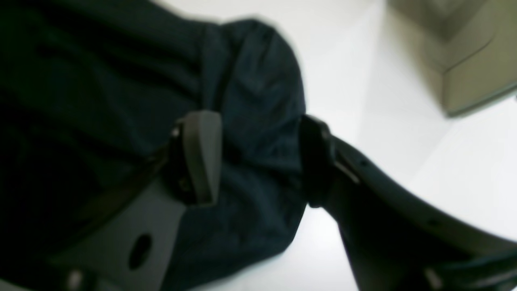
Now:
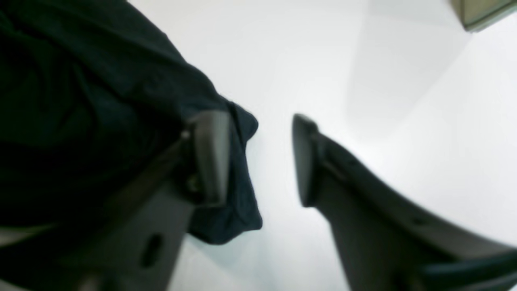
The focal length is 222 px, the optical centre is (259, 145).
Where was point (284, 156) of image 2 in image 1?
[303, 232]
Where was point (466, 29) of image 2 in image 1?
[450, 116]
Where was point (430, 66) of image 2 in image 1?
[419, 150]
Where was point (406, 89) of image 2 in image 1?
[401, 170]
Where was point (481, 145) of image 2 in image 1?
[469, 218]
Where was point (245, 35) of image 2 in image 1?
hidden
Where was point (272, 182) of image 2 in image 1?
[294, 256]
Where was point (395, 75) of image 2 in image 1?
[391, 159]
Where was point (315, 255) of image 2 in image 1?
out of view
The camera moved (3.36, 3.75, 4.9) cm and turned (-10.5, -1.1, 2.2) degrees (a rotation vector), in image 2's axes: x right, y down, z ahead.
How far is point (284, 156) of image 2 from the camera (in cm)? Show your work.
Match in image 1: (303, 232)
Lens distortion: small
Without the rotation = (303, 232) rotated by (10.5, 1.1, -2.2) degrees = (307, 186)
Disparity in y = 186 − 156 = 30 px
Pixels from centre = 186 − 145 = 41 px
Depth = (focal length × move down − pixels from centre × move ahead) ÷ disparity = (222 × 3.75 − 41 × 4.9) ÷ 30 = (832.5 − 200.9) ÷ 30 = 631.6 ÷ 30 = 21.1 cm
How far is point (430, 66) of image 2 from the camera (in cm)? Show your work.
Match in image 1: (419, 150)
Lens distortion: small
Without the rotation = (419, 150) rotated by (10.5, 1.1, -2.2) degrees = (427, 102)
Disparity in y = 102 − 66 = 36 px
Pixels from centre = 102 − 145 = -43 px
Depth = (focal length × move down − pixels from centre × move ahead) ÷ disparity = (222 × 3.75 − (-43) × 4.9) ÷ 36 = (832.5 − (-210.7)) ÷ 36 = 1043.2 ÷ 36 = 29.0 cm
